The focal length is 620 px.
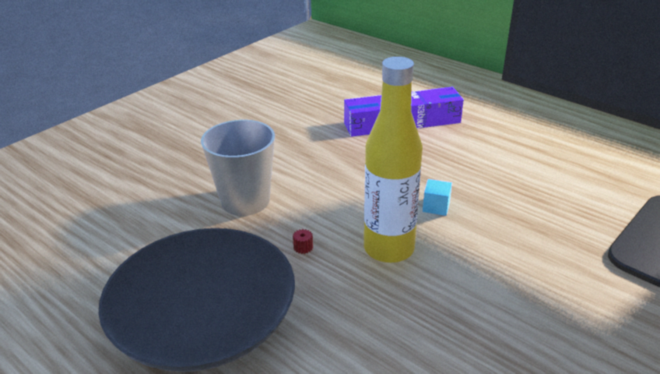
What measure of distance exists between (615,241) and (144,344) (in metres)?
0.53

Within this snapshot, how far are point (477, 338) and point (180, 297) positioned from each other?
1.021 ft

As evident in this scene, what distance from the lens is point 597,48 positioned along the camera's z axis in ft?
2.23

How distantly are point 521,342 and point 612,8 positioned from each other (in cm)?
35.9

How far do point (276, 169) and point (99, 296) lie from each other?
30.1cm

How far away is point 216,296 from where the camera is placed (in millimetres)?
661

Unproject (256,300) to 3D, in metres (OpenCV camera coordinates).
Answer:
(-0.078, 0.119, 0.652)

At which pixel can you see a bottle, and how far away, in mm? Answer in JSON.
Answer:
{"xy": [392, 168], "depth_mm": 633}

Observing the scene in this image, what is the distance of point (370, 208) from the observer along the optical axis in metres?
0.68

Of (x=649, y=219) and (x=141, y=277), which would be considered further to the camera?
(x=649, y=219)

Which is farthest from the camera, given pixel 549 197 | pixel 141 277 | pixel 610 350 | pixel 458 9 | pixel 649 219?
pixel 458 9

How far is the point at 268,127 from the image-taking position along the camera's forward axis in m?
0.77

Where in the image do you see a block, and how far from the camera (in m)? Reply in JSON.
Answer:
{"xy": [437, 197], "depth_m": 0.764}

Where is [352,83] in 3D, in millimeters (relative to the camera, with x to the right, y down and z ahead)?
(41, -182, 1090)

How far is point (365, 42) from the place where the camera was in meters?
1.25

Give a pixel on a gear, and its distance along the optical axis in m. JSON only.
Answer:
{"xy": [303, 241], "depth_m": 0.711}

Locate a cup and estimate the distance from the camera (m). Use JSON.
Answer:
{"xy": [240, 172], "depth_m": 0.734}

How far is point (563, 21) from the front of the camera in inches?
27.20

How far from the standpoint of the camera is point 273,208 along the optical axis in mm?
795

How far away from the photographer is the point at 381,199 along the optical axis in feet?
2.16
